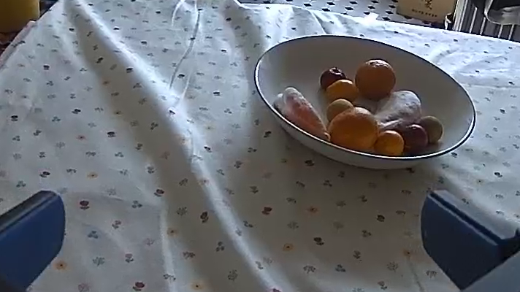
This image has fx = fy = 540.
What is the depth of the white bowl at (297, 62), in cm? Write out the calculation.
Real size: about 20.2 cm
Edges: (255, 67), (467, 137)
Apparent size = sqrt((467 - 255)^2 + (137 - 67)^2) = 223 px
Distance from the camera = focal length * real size / apparent size = 540 * 20.2 / 223 = 48.9 cm
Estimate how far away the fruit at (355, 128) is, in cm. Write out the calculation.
Real size: about 4.0 cm
Edges: (331, 122), (377, 134)
Apparent size = sqrt((377 - 331)^2 + (134 - 122)^2) = 48 px
Distance from the camera = focal length * real size / apparent size = 540 * 4.0 / 48 = 45.0 cm
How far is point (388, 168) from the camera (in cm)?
42.3
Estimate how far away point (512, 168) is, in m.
0.462
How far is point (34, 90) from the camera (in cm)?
48.4
